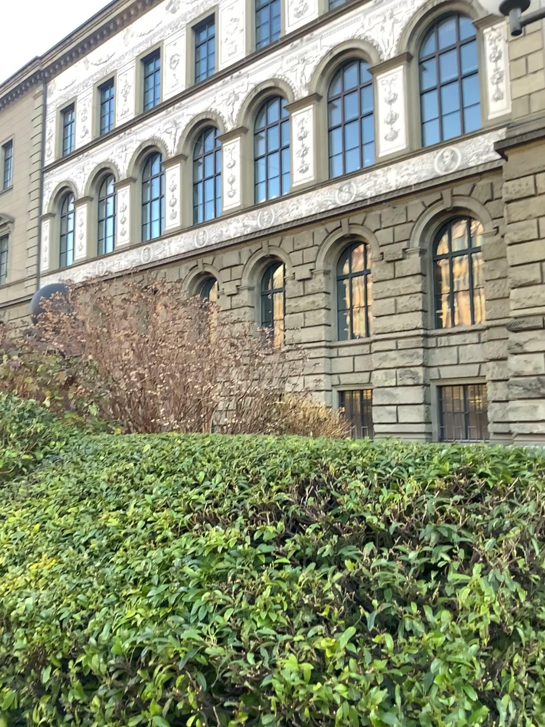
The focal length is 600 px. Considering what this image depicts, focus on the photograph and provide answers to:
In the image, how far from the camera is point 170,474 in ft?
12.7

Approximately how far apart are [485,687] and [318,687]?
0.52m

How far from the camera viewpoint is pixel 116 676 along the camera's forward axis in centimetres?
252

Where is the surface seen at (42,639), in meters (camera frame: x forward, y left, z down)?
(2.82, 1.07, 1.33)

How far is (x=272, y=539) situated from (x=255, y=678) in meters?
0.80

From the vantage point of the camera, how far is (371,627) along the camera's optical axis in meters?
2.08

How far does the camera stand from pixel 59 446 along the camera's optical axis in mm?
4902

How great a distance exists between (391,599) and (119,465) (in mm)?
2442

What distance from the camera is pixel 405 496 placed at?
2.78 metres

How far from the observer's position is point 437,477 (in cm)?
300

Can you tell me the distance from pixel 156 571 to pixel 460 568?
141 cm

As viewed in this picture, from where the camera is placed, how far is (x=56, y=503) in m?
3.91

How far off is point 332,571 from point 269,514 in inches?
26.6

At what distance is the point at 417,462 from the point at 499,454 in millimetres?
419

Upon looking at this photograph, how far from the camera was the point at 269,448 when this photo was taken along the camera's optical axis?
4004 mm

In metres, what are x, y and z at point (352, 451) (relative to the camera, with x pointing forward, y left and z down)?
(3.70, -0.50, 0.59)

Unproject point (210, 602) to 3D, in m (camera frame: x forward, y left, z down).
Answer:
(2.50, 0.25, 1.02)

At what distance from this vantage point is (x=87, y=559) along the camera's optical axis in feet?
10.5
